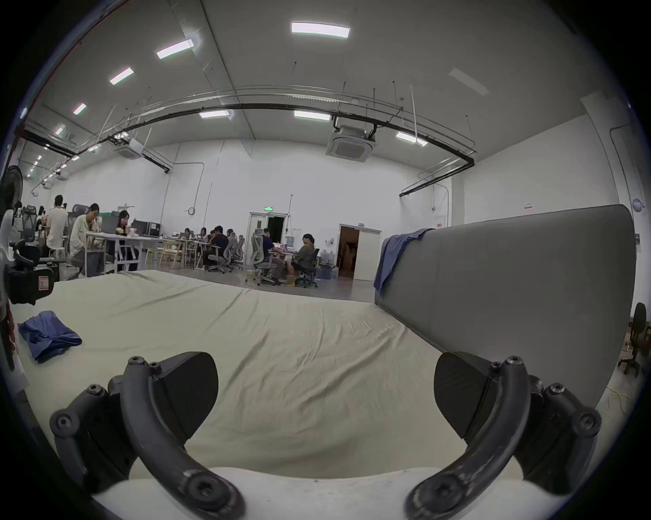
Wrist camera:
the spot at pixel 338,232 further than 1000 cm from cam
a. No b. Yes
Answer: a.
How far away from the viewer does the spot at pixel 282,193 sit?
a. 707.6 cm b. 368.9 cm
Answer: a.
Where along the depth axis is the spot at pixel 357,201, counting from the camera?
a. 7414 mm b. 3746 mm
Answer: a.
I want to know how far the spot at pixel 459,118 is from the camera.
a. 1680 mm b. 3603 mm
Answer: b.
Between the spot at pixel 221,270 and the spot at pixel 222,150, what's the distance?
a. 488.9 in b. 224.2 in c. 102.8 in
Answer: b.
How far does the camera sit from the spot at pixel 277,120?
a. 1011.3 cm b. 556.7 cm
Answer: b.
